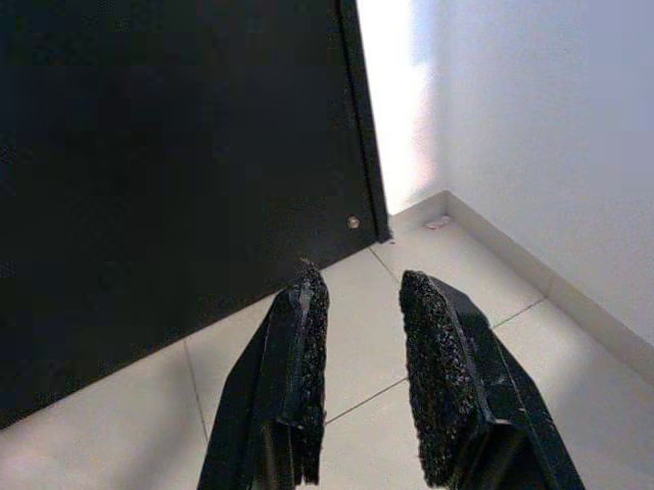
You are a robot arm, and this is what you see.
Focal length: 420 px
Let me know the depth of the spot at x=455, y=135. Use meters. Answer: around 1.014 meters
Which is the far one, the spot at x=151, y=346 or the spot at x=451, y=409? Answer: the spot at x=151, y=346
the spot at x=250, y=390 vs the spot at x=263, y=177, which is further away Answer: the spot at x=263, y=177
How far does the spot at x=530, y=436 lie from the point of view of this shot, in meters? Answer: around 0.065 meters
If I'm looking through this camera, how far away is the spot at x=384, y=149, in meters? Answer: around 1.026 meters
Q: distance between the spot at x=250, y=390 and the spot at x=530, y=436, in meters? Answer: around 0.047 meters
